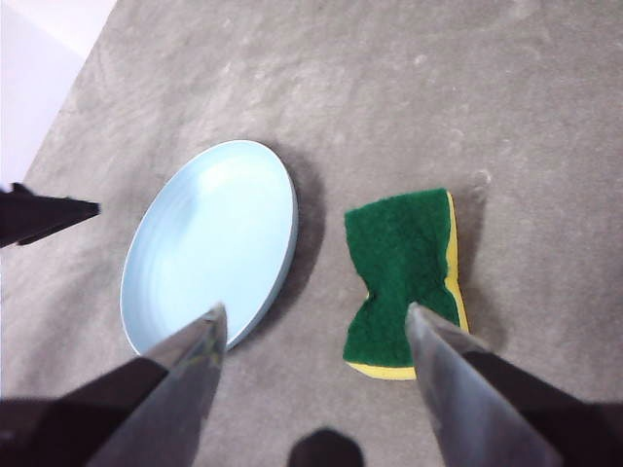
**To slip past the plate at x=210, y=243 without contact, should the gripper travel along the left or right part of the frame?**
Right

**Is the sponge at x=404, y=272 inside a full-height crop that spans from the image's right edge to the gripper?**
Yes

